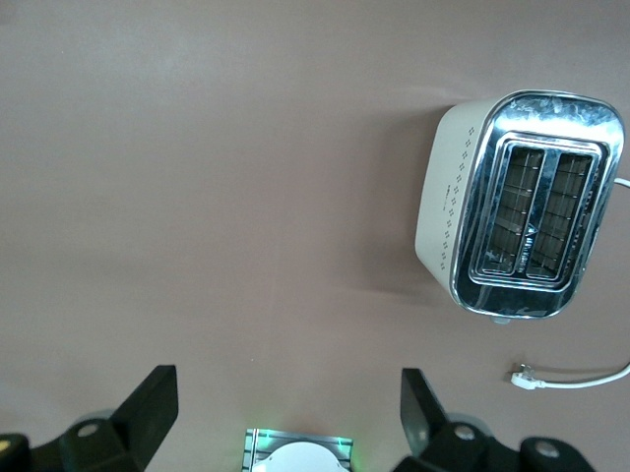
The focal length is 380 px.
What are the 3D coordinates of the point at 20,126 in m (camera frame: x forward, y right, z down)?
(0.542, -0.427, -0.160)

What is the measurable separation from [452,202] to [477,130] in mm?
85

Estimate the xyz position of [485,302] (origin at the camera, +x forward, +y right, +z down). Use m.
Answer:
(0.433, 0.192, 0.074)

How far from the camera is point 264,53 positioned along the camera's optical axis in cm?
52.5

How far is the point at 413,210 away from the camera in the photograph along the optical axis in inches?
23.12

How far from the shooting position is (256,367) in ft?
2.134

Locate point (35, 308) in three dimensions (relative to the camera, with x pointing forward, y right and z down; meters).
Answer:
(0.613, -0.458, 0.115)

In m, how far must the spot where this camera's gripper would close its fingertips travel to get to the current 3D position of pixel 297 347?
0.495

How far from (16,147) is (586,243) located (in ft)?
2.492

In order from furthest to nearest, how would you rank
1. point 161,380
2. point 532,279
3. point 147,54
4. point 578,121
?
point 147,54
point 532,279
point 578,121
point 161,380

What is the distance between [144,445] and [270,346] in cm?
53.3

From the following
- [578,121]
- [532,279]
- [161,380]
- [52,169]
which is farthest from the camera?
[52,169]

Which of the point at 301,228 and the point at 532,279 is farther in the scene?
the point at 301,228

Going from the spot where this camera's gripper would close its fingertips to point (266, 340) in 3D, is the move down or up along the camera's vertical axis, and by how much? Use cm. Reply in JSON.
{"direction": "down", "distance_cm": 11.3}

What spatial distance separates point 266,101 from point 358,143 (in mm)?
145

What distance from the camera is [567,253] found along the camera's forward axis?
1.397 ft

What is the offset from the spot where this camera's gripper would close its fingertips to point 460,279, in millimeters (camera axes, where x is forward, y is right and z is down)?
(266, 172, -12)

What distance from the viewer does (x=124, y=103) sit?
1.763ft

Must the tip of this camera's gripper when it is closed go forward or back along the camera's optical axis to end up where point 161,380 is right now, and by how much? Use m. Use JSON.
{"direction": "back", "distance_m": 0.029}

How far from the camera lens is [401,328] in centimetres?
63.8

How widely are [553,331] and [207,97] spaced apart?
0.675m

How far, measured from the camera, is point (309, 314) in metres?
0.627

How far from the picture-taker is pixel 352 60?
20.88 inches

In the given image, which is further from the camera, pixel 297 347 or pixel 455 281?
pixel 297 347

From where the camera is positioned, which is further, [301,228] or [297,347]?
[297,347]

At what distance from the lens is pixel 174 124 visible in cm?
54.6

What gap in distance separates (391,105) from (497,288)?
0.957 ft
